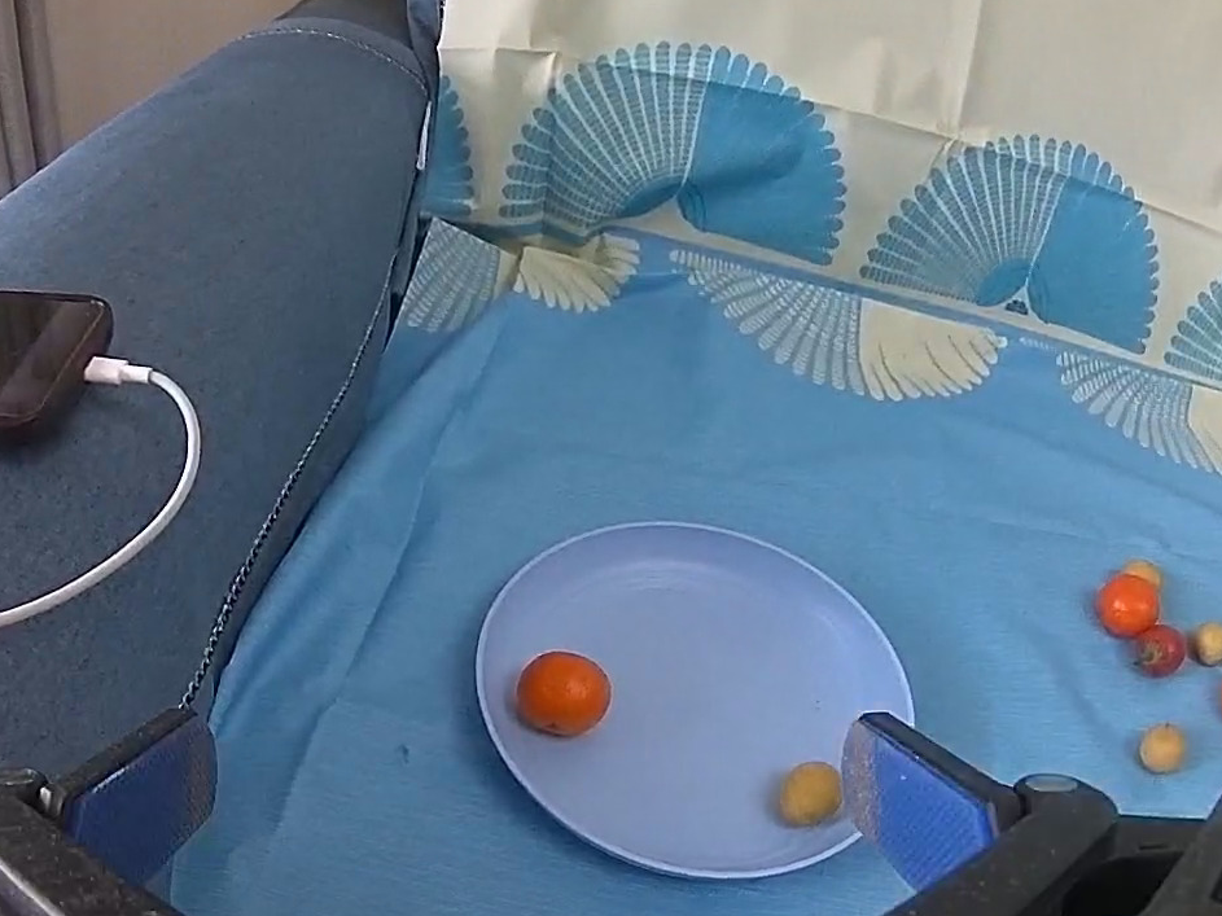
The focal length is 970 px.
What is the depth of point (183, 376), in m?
0.35
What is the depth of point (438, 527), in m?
0.49
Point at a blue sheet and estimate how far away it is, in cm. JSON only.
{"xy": [371, 841], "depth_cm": 34.8}
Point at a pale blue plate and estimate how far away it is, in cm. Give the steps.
Pixel: (739, 660)
Edge pixels: (493, 605), (818, 760)
Size in the image = √((818 − 493)² + (760 − 605)²) = 360 px
True size ≈ 15.8 cm
Depth = focal length × true size ÷ size in the image = 970 × 15.8 ÷ 360 = 42.6 cm
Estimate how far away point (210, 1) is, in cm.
82.3
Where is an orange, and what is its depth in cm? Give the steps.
Pixel: (565, 695)
Edge pixels: (517, 682), (608, 705)
Size in the image = √((608 − 517)² + (705 − 682)²) = 94 px
True size ≈ 3.8 cm
Depth = focal length × true size ÷ size in the image = 970 × 3.8 ÷ 94 = 39.2 cm
